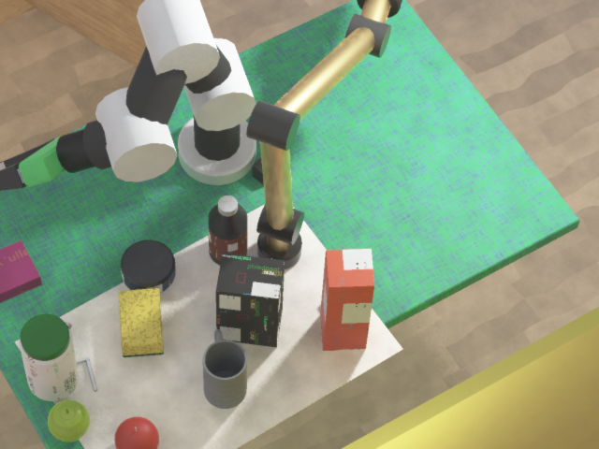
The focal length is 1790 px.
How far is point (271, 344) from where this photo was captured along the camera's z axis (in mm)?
2743

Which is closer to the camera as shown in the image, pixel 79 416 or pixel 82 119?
pixel 79 416

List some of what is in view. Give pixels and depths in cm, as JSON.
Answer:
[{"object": "box", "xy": [346, 298], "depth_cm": 260.8}]

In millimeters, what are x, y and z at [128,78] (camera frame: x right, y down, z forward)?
(-380, -326, 3973)

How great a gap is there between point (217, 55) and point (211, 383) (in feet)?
1.583

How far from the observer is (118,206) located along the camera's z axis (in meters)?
2.874

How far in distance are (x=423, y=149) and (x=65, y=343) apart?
721 millimetres

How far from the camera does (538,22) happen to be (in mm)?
4088

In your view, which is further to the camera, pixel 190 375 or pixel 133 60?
pixel 133 60

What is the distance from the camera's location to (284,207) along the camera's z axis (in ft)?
8.728

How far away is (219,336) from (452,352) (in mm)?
1082

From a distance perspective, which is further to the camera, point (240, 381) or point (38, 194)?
point (38, 194)

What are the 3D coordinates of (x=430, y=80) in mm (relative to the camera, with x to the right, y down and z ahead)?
(222, -243, 3020)

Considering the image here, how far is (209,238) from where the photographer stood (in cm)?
278.5

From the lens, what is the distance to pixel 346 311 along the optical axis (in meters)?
2.643

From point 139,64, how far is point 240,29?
144.4 centimetres

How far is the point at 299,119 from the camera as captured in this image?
8.069ft

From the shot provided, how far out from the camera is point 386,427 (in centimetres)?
203.1
